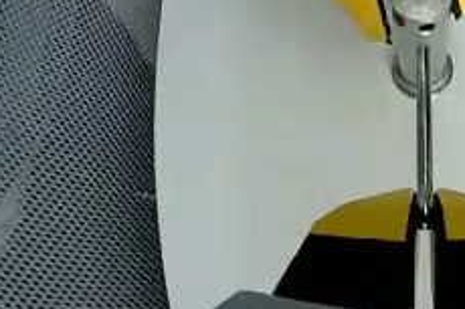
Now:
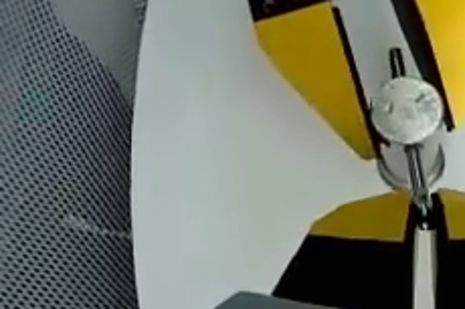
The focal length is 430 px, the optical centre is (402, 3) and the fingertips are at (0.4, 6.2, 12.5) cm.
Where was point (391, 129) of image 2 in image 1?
[405, 10]
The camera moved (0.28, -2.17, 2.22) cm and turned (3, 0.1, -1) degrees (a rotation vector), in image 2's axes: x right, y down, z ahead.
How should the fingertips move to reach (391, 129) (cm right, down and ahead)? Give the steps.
Same point in image 1: (405, 10)
Lens distortion: small
Corrected for the turn = (405, 10) rotated by (-3, -0.1, 1) degrees = (404, 33)
Shift in y = 33 − 129 = -96 px
Pixels from centre = 33 − 3 = 30 px
Depth = (focal length × move down − pixels from centre × move ahead) ÷ shift = (430 × (-2.17) − 30 × 2.22) ÷ (-96) = (-933.1 − 66.6) ÷ (-96) = -999.7 ÷ (-96) = 10.4 cm
Right of the camera = (x − centre x) × depth ÷ focal length = (391 − 402) × 10.4 ÷ 430 = -0.3 cm
Down from the camera = (y − centre y) × depth ÷ focal length = (129 − 3) × 10.4 ÷ 430 = 3.0 cm
Offset = (right, down, depth) − fingertips = (-0.3, 3.0, 10.4) − (0.4, 6.2, 12.5) = (-0.7, -3.2, -2.1) cm
Is that point where the fingertips would close? no
